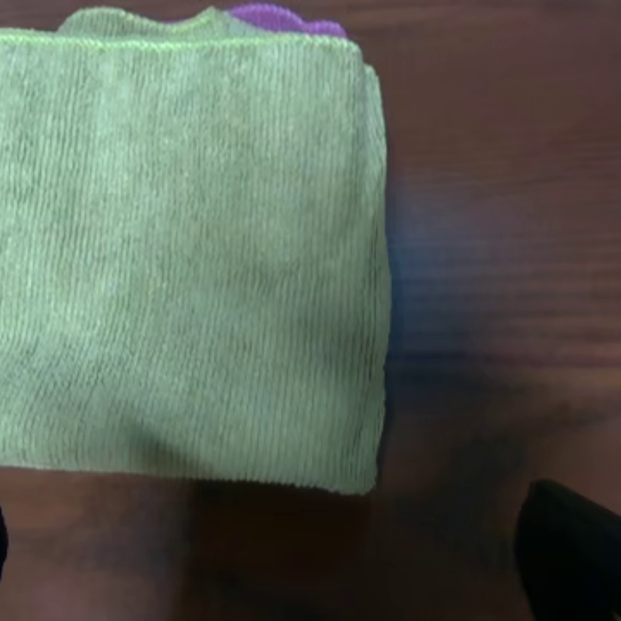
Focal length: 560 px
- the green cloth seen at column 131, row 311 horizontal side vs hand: left
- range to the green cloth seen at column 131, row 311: 16cm
